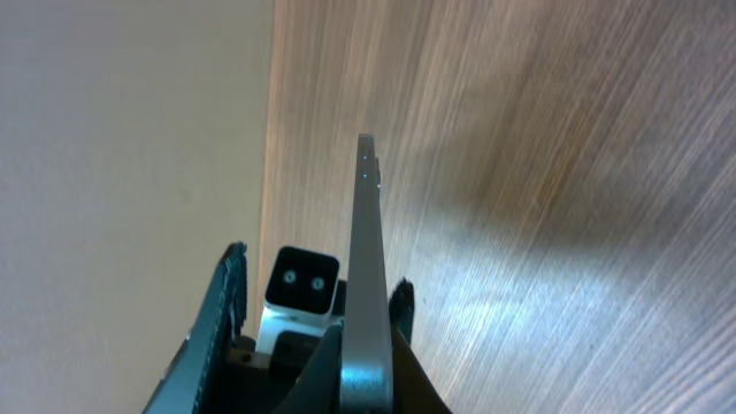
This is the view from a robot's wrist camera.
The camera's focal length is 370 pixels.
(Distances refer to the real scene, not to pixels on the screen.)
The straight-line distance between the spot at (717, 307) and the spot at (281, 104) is 48.4 cm.
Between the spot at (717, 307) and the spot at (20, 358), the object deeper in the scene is the spot at (20, 358).
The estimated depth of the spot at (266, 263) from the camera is 65.0 cm.
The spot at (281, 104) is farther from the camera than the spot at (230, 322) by 34.6 cm.
